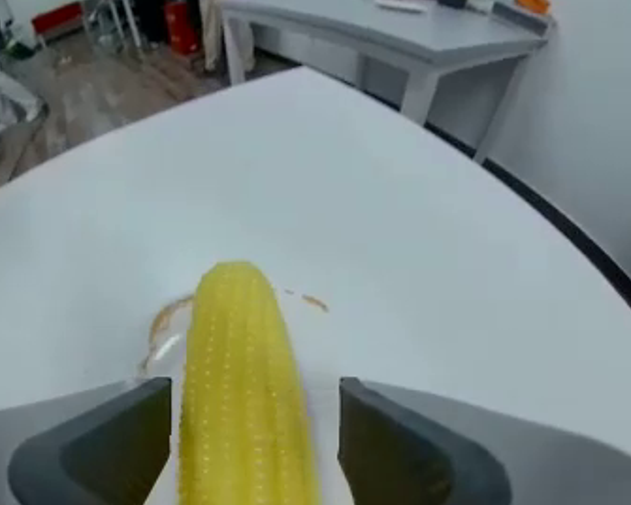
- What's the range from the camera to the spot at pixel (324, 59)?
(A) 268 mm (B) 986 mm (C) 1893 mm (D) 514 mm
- C
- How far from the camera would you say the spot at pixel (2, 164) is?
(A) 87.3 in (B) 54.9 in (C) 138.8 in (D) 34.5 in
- B
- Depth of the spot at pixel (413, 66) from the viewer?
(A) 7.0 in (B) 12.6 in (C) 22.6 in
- C
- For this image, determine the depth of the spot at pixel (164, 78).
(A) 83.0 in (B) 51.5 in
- A
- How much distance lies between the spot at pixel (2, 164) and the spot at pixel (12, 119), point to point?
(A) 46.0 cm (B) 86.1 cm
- B
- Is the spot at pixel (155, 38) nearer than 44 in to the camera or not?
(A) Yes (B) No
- B
